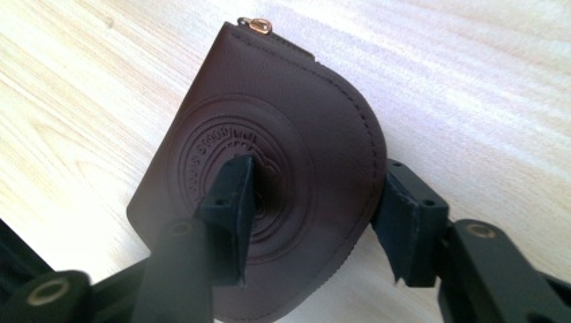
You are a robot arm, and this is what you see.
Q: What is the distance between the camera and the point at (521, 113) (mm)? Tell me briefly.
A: The point at (521, 113) appears at a camera distance of 105 mm.
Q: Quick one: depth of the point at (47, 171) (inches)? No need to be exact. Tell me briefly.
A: The point at (47, 171) lies at roughly 7 in from the camera.
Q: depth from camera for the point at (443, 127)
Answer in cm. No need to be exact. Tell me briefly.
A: In this image, the depth of the point at (443, 127) is roughly 11 cm.
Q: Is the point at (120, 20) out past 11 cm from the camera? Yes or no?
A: Yes
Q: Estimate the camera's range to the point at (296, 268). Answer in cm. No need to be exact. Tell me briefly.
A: The camera sees the point at (296, 268) at a depth of 9 cm.
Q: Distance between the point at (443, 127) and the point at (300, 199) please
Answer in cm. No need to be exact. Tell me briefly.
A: The point at (443, 127) and the point at (300, 199) are 7 cm apart.
